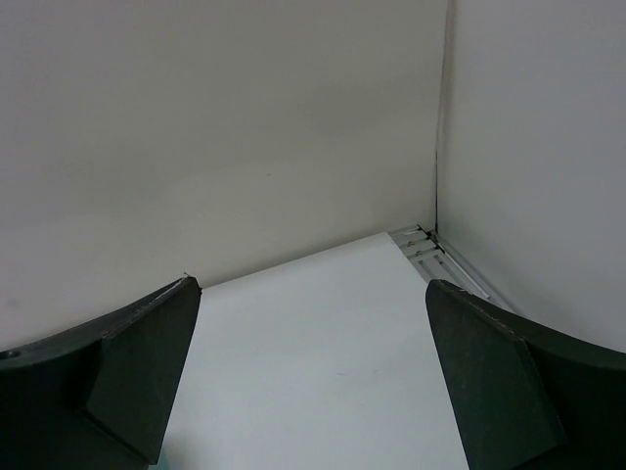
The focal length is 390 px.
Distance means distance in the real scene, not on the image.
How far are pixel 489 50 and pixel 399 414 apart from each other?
45.4 centimetres

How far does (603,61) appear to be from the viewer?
0.350 m

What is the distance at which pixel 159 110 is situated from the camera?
484mm

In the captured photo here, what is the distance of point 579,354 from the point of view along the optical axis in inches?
2.88

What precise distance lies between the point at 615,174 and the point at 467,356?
377 mm

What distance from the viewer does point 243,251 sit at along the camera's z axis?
64.8cm

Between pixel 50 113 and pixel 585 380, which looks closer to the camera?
pixel 585 380

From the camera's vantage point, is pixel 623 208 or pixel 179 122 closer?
pixel 623 208

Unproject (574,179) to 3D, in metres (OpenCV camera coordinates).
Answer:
(0.291, -0.059, 0.418)

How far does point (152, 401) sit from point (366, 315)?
47.8cm

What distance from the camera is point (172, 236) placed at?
0.592m

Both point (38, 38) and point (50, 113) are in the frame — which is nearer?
point (38, 38)

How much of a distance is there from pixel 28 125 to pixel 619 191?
2.126ft

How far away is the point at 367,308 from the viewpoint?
57.4 cm

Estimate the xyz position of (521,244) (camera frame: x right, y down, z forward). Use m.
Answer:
(0.296, 0.015, 0.533)

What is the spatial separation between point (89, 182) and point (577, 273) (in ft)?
2.054

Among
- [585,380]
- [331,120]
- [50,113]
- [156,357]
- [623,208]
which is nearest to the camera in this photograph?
[585,380]

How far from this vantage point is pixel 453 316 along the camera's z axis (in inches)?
4.71

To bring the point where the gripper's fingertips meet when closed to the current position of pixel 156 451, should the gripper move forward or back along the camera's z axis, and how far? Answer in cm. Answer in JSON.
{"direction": "back", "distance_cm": 3.6}

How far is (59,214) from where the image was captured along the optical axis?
0.522 metres

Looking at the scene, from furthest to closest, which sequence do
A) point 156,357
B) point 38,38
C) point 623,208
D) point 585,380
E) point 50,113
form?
point 50,113 → point 38,38 → point 623,208 → point 156,357 → point 585,380

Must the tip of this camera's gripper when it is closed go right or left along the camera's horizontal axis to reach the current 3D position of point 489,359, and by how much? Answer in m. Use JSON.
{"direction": "right", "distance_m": 0.045}

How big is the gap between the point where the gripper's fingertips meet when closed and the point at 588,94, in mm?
388

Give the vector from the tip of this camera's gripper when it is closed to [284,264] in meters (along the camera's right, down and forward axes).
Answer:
(-0.045, 0.034, 0.529)

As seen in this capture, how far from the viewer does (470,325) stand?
0.107 m

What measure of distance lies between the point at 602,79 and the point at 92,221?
623 millimetres

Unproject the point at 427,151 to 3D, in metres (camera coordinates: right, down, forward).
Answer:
(0.198, -0.137, 0.643)
